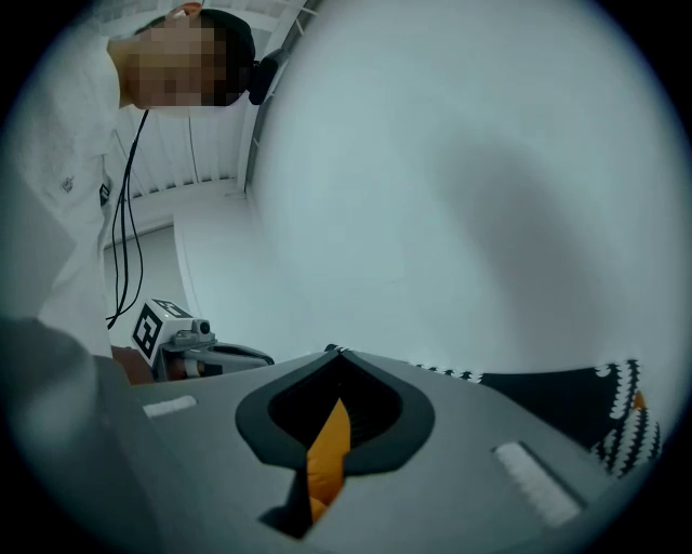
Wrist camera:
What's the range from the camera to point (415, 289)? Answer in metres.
0.535
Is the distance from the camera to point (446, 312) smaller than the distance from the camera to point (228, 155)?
Yes
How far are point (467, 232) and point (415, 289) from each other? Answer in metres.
0.250
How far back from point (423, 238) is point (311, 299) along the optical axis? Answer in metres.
0.803
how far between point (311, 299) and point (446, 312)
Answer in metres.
0.994
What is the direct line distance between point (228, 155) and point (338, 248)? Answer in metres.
2.127
